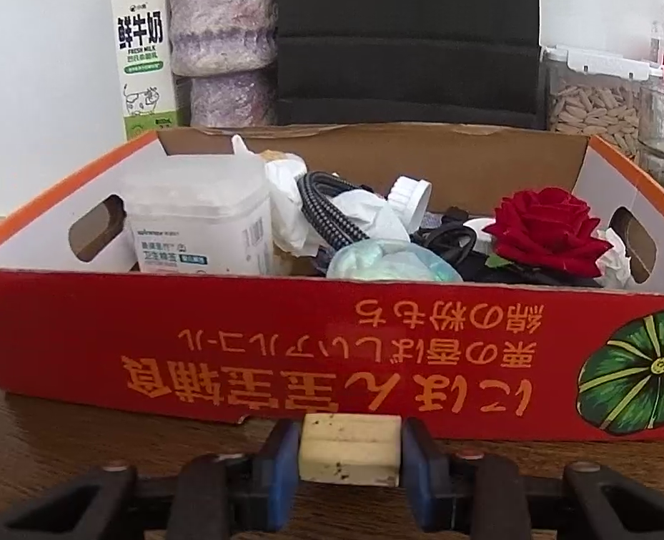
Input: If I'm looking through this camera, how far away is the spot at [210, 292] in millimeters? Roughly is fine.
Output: 172 mm
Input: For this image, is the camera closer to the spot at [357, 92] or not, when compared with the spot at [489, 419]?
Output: no
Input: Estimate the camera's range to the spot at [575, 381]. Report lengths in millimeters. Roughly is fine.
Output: 169 mm
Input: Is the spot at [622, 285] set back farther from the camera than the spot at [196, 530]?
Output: yes
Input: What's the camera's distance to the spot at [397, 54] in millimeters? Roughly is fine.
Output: 472 mm
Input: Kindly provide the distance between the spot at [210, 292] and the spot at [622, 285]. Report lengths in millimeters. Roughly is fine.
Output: 203 mm
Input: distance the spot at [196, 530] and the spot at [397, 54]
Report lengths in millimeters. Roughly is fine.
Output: 478 mm
